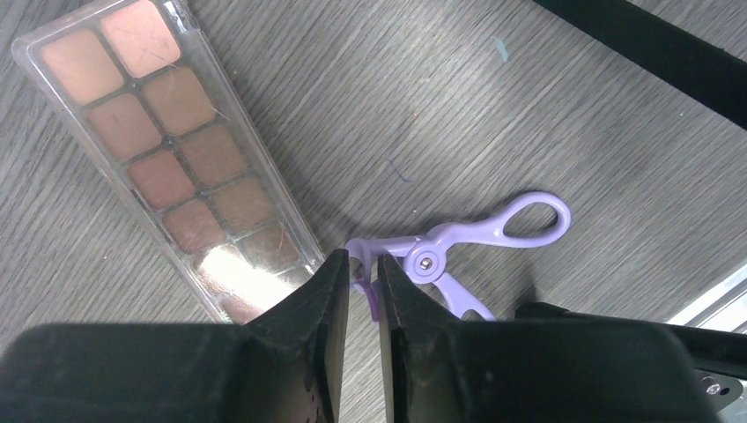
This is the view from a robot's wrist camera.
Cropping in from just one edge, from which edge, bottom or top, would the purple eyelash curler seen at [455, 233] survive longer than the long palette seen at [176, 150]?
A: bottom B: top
B
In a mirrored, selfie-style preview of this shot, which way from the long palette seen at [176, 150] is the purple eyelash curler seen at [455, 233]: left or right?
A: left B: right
A
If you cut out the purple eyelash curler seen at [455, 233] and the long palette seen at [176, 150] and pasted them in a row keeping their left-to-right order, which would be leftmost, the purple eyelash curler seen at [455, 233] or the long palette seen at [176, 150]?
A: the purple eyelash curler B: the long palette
B
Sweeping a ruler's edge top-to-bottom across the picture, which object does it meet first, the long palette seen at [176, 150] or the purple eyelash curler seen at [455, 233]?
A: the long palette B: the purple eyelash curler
A
